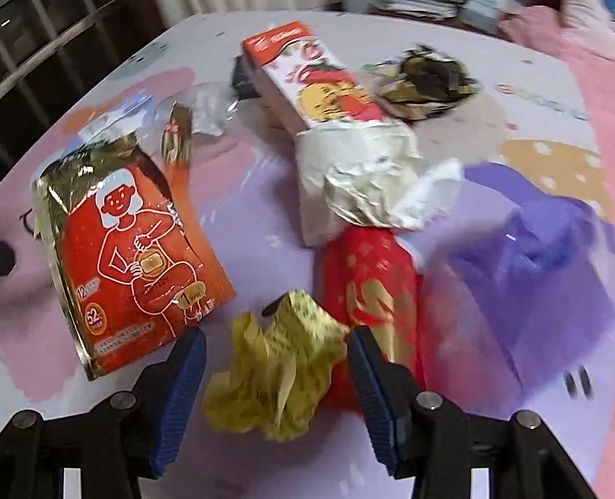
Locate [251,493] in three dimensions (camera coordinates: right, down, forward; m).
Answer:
(-0.025, 0.124, 0.145)

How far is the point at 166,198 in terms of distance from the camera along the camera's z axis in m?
0.204

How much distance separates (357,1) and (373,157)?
1208mm

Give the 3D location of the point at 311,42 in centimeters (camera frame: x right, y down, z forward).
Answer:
(0.5, -14.8, 22.2)

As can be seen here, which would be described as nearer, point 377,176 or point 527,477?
point 527,477

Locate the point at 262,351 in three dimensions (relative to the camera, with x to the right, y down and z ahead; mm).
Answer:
(-17, 40, 132)

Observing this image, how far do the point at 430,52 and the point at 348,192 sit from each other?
0.647 feet

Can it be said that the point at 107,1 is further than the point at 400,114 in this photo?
Yes

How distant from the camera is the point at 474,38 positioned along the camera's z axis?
1.284ft

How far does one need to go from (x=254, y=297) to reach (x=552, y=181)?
0.247m

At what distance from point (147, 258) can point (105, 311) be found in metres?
0.045

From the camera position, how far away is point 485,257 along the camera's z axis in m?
0.153

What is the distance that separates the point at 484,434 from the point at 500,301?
8.2cm

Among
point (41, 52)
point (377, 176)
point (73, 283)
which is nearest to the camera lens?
point (377, 176)

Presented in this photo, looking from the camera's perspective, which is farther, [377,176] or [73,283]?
[73,283]

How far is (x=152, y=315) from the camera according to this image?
0.196 meters

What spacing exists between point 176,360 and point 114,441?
0.038 m

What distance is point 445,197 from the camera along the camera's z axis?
0.168 meters

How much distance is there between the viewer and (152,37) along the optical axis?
74.5cm

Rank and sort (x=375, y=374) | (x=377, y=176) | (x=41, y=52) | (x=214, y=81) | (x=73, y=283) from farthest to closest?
(x=41, y=52), (x=214, y=81), (x=73, y=283), (x=377, y=176), (x=375, y=374)

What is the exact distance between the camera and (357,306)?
0.506 ft

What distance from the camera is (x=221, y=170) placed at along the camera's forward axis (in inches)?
10.76

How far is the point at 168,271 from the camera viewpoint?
0.201 meters
